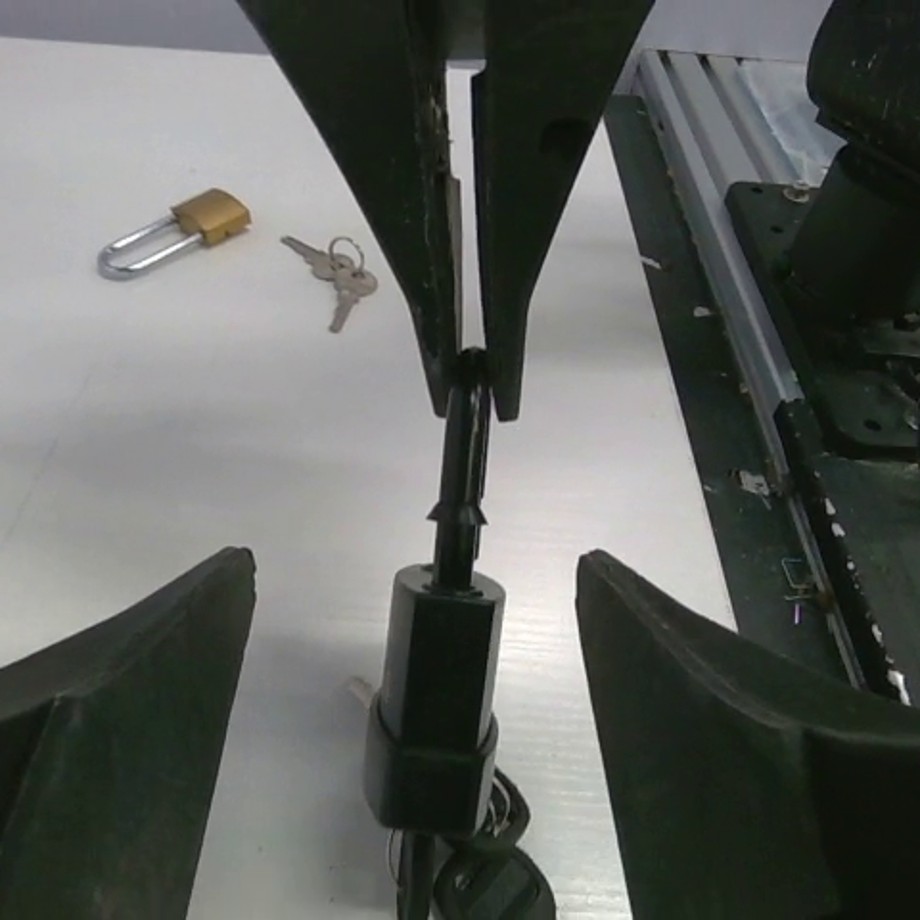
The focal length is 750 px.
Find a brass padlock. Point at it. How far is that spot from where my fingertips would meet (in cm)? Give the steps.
Where the fingertips would meet: at (411, 564), depth ≈ 14.9 cm
Brass padlock: at (215, 215), depth ≈ 35.7 cm
Forward = object depth − fingertip depth = 35.7 − 14.9 = 20.8 cm
Right of the fingertips ≈ -9.9 cm
Down from the fingertips ≈ -14.1 cm
Total distance = √(forward² + right² + down²) = √(20.8² + (-9.9)² + (-14.1)²) = 27.0 cm
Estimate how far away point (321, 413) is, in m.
0.289
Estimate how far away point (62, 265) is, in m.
0.343
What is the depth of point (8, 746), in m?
0.063
